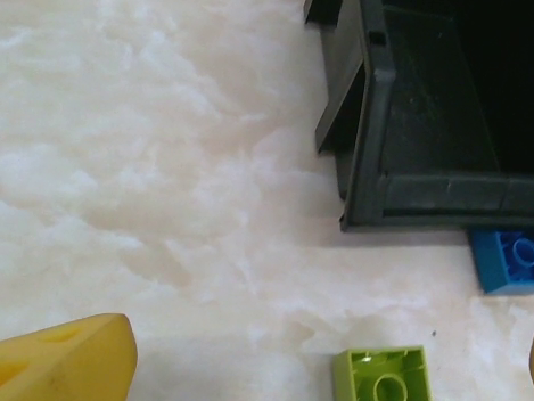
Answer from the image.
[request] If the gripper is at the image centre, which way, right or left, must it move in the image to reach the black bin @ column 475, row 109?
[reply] right
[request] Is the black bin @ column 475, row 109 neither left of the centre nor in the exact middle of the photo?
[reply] yes
